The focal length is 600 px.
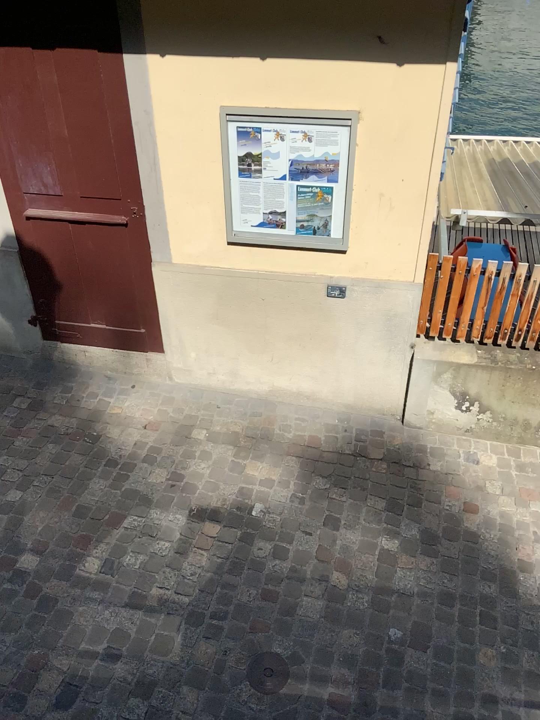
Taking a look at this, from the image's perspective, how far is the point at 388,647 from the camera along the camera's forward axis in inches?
110

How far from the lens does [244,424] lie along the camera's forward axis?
398 cm

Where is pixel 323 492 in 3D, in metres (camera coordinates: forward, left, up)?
(3.56, -0.31, -0.80)

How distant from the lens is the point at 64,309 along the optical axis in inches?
161

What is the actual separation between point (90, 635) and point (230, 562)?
0.76m

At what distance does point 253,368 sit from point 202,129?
5.09ft

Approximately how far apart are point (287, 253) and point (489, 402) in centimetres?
158

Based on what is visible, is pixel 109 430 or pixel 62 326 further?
pixel 62 326

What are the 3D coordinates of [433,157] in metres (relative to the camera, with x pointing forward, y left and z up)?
(3.03, -0.82, 1.01)

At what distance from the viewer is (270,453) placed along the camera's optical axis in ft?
12.5

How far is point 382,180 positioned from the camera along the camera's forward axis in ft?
10.3

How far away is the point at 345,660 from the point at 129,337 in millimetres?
2409

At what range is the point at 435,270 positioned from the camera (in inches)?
135

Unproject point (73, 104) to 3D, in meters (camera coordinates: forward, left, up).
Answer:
(3.20, 1.06, 1.36)

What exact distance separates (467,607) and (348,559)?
0.62m

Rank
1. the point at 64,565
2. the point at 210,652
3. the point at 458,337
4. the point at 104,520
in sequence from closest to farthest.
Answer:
the point at 210,652, the point at 64,565, the point at 104,520, the point at 458,337

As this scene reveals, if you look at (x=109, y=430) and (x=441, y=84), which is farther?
(x=109, y=430)

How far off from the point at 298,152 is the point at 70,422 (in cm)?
223

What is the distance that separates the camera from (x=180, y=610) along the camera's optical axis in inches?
114

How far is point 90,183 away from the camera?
3.47 m

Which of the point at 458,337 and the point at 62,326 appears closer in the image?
the point at 458,337

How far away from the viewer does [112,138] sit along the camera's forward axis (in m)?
3.29

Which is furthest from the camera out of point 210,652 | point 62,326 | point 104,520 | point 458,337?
point 62,326
